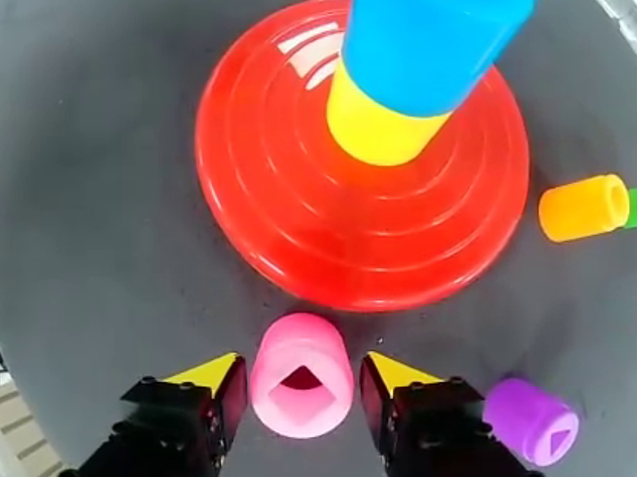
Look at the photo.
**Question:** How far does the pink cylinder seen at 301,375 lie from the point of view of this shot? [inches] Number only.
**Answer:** 4.2

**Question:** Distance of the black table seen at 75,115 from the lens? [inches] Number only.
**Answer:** 6.1

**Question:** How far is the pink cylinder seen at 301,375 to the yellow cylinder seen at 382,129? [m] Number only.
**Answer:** 0.089

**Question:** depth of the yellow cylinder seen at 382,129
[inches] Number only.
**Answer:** 4.1

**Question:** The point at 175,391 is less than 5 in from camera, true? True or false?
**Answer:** true

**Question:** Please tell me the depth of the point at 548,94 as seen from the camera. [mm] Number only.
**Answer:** 164

